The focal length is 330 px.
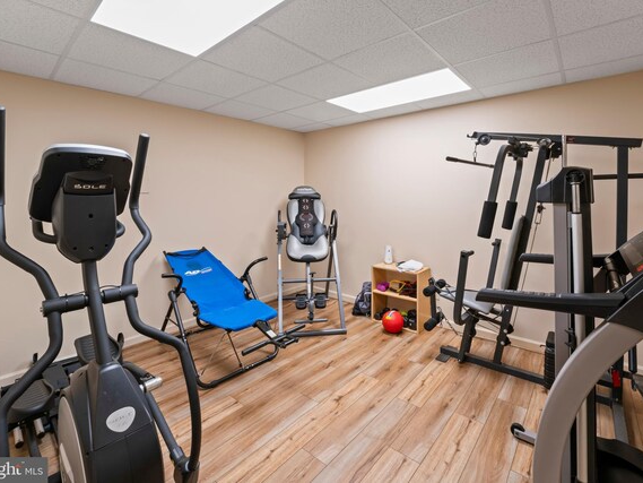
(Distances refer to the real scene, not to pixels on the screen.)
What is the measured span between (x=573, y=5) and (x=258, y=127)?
3282 mm

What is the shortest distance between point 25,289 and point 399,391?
118 inches

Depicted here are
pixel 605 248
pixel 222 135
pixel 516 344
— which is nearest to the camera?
pixel 605 248

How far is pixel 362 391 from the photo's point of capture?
2361 millimetres

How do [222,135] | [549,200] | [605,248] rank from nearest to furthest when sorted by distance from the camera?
[549,200]
[605,248]
[222,135]

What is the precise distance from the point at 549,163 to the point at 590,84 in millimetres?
661

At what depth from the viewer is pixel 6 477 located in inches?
51.1

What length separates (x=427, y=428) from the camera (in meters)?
1.96

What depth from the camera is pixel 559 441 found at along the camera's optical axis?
1091mm

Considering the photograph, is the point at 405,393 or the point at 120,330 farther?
the point at 120,330

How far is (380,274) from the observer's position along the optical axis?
3.82 meters

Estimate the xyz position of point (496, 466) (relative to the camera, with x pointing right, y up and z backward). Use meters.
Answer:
(0.91, -1.16, -1.65)

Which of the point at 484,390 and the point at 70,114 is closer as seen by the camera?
the point at 484,390

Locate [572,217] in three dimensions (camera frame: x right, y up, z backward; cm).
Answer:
(102, 10, -128)

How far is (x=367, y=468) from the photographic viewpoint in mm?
1680

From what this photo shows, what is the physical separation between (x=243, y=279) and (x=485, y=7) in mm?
2902

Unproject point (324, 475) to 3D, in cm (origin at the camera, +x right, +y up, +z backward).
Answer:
(2, -119, -165)

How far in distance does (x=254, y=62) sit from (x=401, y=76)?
3.64 ft

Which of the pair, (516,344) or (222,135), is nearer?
(516,344)

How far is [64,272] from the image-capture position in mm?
2783

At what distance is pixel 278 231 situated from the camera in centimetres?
364

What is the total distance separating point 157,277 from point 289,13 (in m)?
2.74

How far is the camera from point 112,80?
262 centimetres
